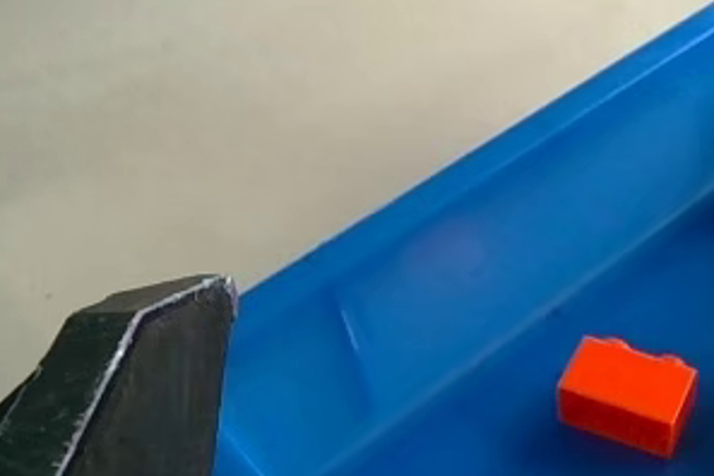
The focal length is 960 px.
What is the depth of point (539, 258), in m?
0.255
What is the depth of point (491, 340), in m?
0.257
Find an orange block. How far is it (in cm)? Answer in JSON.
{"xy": [631, 397], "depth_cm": 22.4}
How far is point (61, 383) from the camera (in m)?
0.069
